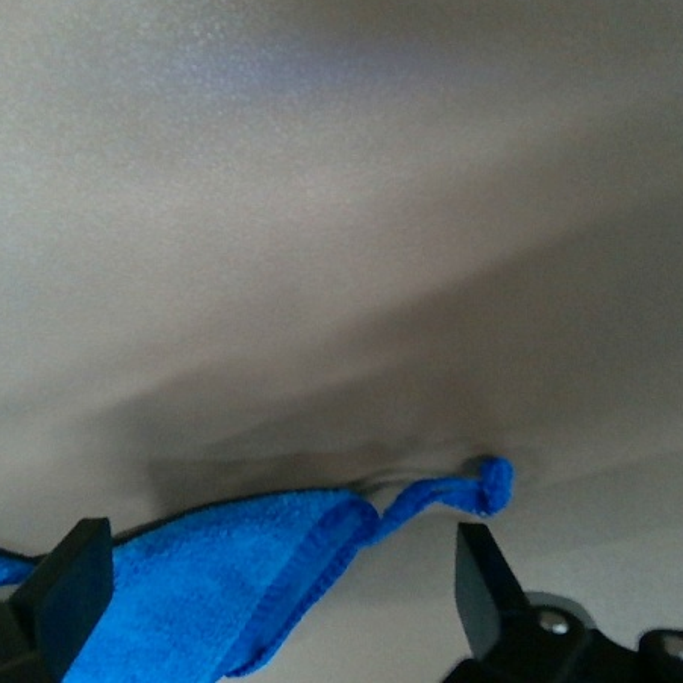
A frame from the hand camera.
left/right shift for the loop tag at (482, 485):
right 48 millimeters
